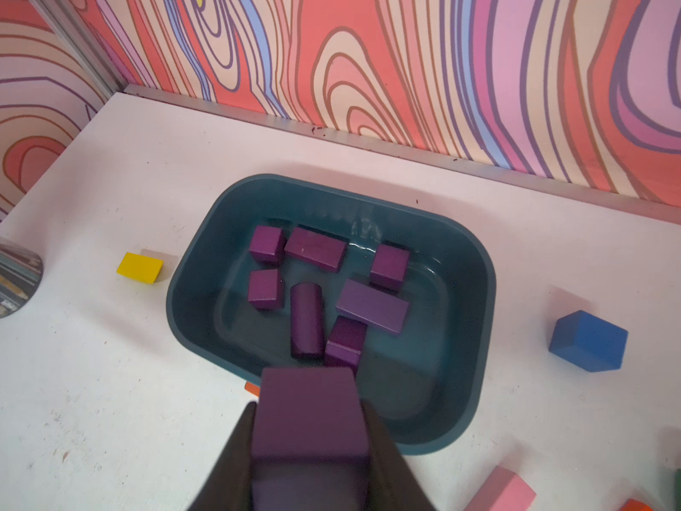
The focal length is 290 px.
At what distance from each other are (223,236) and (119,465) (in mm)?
216

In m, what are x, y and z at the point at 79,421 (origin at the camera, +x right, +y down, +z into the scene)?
(-0.256, 0.152, 0.251)

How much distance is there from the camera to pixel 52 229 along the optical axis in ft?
1.131

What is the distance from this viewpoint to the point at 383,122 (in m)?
0.375

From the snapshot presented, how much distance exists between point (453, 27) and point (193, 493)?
444mm

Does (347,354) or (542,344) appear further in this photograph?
(542,344)

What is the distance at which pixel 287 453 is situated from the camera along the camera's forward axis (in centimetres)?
7.2

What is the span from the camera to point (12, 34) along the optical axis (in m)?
0.358

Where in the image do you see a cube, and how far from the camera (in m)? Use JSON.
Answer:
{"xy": [266, 243], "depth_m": 0.285}

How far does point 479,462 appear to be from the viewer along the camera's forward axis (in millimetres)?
234

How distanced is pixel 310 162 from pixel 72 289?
32.5cm

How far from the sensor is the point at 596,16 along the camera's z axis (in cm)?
24.1

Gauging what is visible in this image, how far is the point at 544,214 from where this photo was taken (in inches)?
12.51

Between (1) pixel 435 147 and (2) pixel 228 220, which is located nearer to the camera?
(2) pixel 228 220

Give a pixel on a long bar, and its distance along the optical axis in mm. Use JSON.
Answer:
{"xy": [372, 305], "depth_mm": 268}

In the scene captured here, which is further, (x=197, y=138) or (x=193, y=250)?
(x=197, y=138)

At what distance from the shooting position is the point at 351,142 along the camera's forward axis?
39.4 cm

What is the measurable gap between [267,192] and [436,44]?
211mm

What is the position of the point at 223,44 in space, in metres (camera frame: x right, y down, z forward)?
(-0.157, -0.261, 0.364)

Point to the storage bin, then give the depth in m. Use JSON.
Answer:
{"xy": [483, 310], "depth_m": 0.216}
